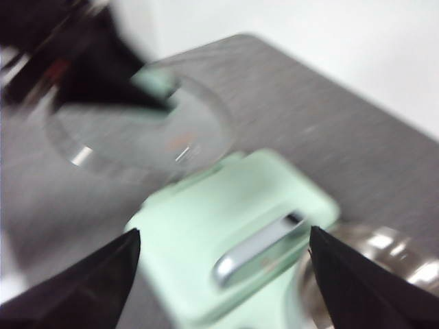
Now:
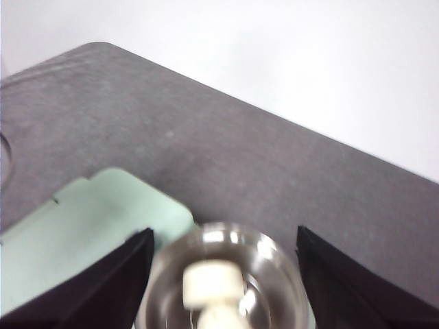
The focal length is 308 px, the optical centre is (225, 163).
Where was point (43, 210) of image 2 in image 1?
[210, 173]
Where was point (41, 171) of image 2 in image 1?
[196, 140]
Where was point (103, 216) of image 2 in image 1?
[259, 190]
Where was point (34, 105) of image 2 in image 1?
[193, 83]
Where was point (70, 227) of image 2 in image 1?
[233, 192]
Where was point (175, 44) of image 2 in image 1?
[328, 44]
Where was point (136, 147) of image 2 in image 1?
[276, 136]
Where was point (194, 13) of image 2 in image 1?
[359, 16]
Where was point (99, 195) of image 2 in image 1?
[256, 171]
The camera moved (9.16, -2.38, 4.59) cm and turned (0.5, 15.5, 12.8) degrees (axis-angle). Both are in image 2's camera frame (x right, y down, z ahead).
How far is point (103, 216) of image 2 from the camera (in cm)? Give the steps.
Same point in image 1: (259, 190)
Lens distortion: small
Without the rotation = (259, 190) rotated by (-0.5, -15.5, -12.8) degrees = (181, 194)
Shift in x = 181 - 103 = 78 px
Pixels from centre = 181 - 225 = -44 px
Depth = (focal length · move right - pixels from centre · move ahead) / shift = (308 · 9.16 - (-44) · 4.59) / 78 = (2821.28 - (-201.96)) / 78 = 3023.24 / 78 = 38.8 cm
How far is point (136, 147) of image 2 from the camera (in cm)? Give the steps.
Same point in image 1: (276, 136)
Lens distortion: small
Without the rotation = (276, 136) rotated by (-0.5, -15.5, -12.8) degrees = (186, 138)
Shift in x = 186 - 136 = 50 px
Pixels from centre = 186 - 225 = -39 px
Depth = (focal length · move right - pixels from centre · move ahead) / shift = (308 · 9.16 - (-39) · 4.59) / 50 = (2821.28 - (-179.01)) / 50 = 3000.29 / 50 = 60.0 cm
